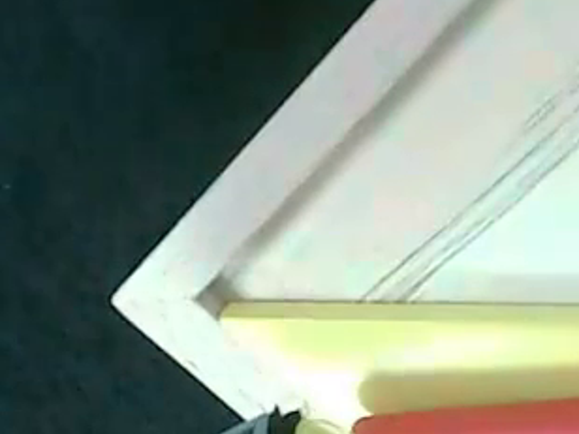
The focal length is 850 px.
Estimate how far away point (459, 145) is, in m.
0.127
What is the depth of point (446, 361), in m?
0.137
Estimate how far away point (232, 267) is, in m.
0.137
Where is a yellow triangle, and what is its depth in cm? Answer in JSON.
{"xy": [358, 359], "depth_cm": 13.9}
